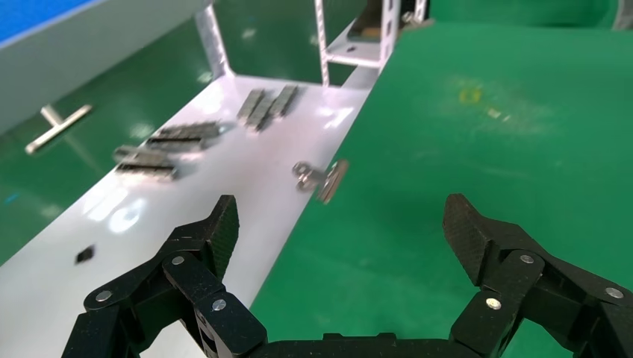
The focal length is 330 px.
[request] Report the depth value at point <545, 132>. I need it in metres. Answer in a sentence.
[reply] It's about 0.435m away.
[request] From the camera, how far is point <406, 263>, in metres? Tell me briefly.
[reply] Estimated at 0.328m.
[request] How much farther away does point <36, 260> sit than point <381, 242>, in metres? Tell me briefly.
[reply] 0.188m.
